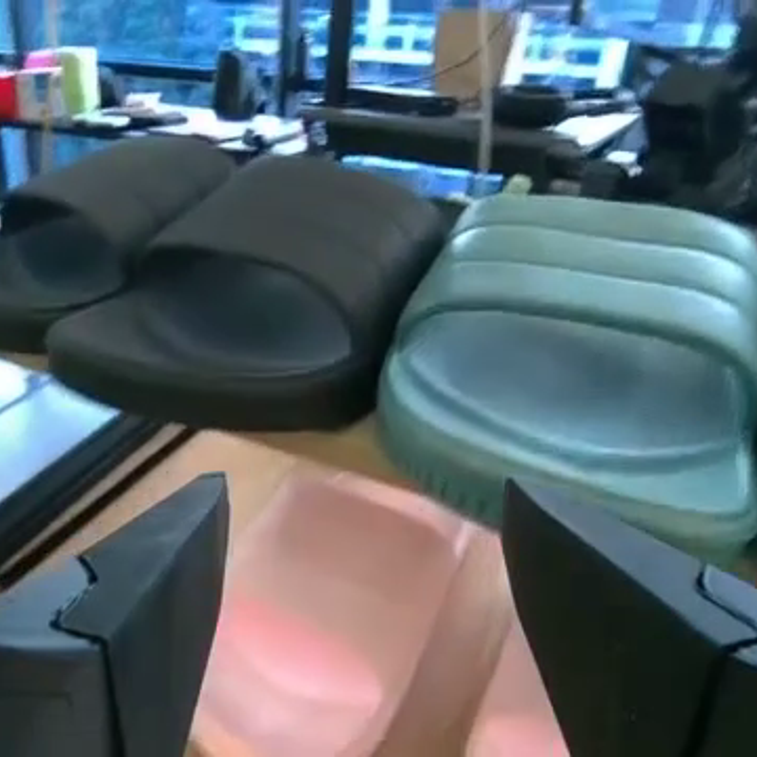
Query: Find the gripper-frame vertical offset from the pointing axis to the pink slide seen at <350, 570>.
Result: 0.119 metres down.
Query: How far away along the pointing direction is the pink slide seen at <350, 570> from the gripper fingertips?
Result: That'd be 0.151 metres.
